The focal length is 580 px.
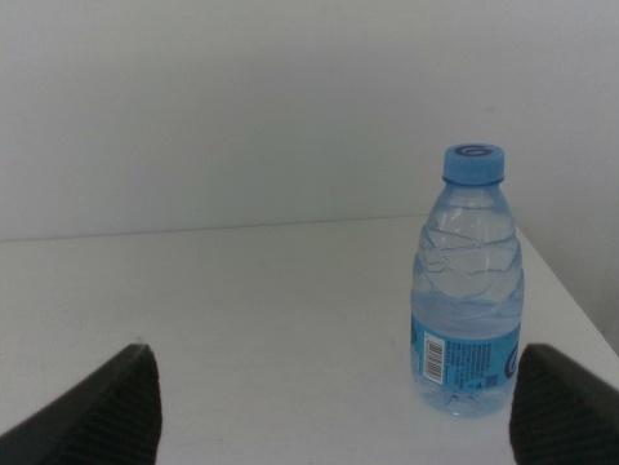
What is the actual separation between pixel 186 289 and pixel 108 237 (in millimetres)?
170

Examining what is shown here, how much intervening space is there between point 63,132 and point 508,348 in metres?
0.48

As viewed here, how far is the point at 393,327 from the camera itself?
45.4cm

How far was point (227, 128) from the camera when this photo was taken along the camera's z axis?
0.61 m

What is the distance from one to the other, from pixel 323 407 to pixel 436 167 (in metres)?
0.34

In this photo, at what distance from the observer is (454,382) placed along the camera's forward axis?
1.153ft

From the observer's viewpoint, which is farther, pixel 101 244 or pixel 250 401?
pixel 101 244

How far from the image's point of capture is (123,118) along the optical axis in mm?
600

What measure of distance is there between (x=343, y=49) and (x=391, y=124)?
0.09 m

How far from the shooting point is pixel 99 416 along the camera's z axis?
89mm

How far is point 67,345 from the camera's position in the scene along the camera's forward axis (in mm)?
448

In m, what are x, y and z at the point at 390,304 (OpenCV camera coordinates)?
(0.067, 0.059, 0.485)

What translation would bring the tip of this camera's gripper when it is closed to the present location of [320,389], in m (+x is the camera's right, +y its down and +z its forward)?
(0.002, 0.074, 0.274)

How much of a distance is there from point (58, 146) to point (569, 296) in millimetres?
513

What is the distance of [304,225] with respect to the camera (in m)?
0.64

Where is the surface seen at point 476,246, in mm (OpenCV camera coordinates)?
(94, 8, 328)

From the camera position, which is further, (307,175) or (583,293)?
(583,293)

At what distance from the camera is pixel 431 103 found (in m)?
0.60

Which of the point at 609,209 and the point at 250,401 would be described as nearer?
the point at 250,401

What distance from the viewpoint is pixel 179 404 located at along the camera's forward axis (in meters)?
0.38

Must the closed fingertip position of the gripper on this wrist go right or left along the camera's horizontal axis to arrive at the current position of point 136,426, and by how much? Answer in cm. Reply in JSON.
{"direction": "left", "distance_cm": 3.6}

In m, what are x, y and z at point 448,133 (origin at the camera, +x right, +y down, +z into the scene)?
(0.147, -0.104, 0.619)

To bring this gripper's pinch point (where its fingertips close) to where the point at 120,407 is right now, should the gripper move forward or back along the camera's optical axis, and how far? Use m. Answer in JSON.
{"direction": "back", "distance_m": 0.023}

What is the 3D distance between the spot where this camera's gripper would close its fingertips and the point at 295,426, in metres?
0.26

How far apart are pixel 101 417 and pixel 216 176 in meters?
0.55

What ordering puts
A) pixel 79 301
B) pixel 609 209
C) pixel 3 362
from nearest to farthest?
pixel 3 362 → pixel 79 301 → pixel 609 209

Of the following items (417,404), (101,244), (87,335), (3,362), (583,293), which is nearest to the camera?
(417,404)
